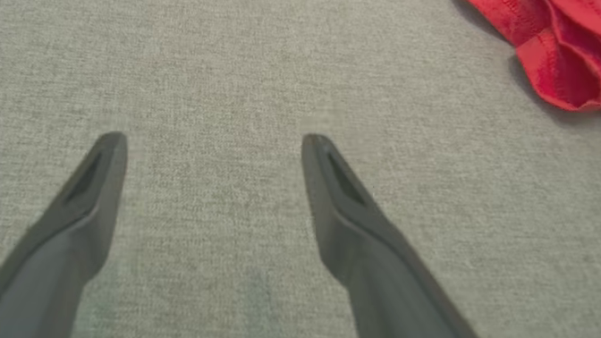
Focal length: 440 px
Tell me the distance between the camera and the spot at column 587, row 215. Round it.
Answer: 20 centimetres
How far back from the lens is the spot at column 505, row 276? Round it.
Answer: 17 centimetres
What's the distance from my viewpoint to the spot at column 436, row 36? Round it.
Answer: 25 centimetres
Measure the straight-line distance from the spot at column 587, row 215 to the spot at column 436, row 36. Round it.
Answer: 11 centimetres
